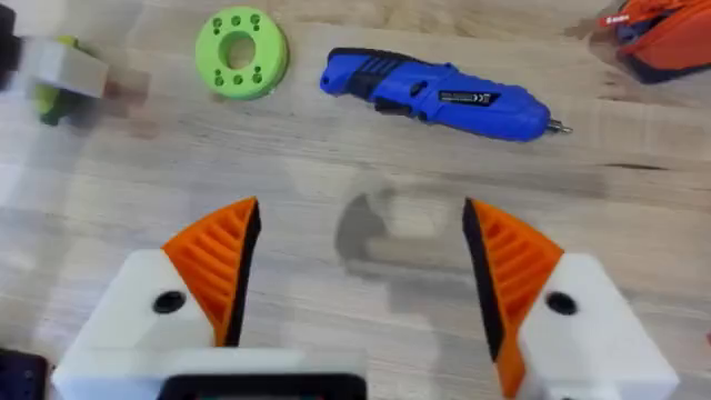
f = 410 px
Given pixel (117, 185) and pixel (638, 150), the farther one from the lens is pixel (117, 185).
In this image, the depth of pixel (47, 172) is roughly 43 centimetres.
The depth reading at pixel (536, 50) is 38 centimetres.
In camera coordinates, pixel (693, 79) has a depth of 36 centimetres.
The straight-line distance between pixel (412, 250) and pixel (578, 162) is 17 centimetres.
